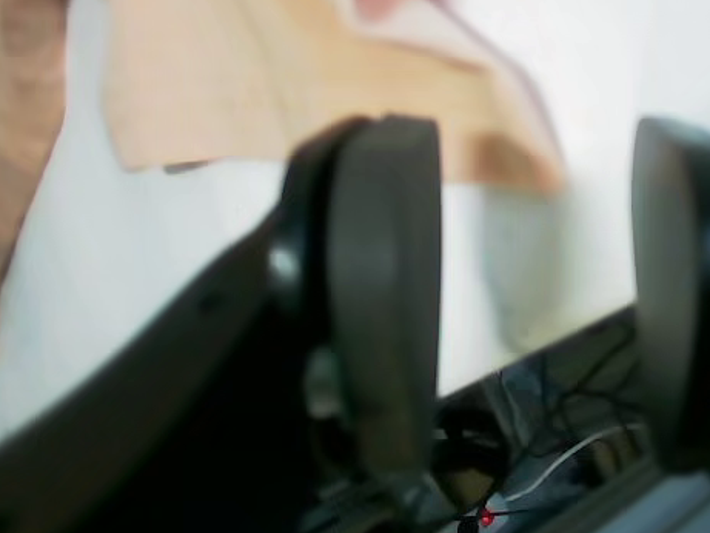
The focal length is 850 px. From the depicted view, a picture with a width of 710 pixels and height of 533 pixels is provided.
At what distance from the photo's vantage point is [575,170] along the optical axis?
0.490 ft

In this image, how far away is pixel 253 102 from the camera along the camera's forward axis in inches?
8.39

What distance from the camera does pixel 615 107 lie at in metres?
0.139

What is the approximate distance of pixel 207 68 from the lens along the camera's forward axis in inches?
8.76

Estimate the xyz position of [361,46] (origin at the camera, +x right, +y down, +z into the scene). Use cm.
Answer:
(0.2, -4.6, 17.6)

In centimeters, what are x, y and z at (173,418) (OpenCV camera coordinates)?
(-1.3, 1.2, 7.1)

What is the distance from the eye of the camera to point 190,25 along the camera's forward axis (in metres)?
0.222

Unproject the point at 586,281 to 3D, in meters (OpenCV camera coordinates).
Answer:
(0.044, 0.003, 0.155)

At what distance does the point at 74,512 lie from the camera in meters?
0.063

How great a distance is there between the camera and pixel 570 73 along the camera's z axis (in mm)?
144

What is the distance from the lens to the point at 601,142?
143mm

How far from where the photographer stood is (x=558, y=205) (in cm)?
15.5

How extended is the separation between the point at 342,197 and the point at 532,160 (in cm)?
7.3
